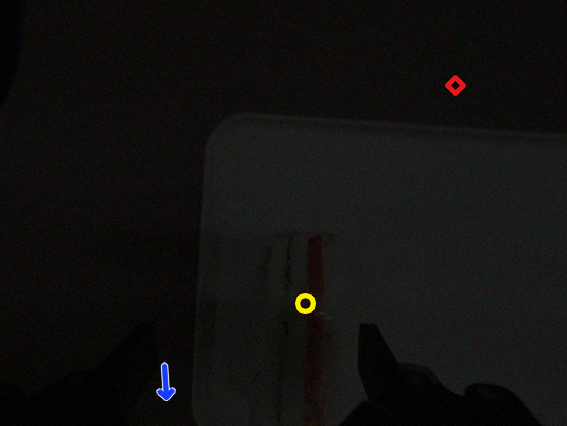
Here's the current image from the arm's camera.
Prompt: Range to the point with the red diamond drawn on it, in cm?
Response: 27.5 centimeters

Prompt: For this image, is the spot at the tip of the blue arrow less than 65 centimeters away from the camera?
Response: yes

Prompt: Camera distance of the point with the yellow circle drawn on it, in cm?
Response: 21.6 centimeters

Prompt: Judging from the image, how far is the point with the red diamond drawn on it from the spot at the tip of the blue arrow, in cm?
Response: 34.9 centimeters

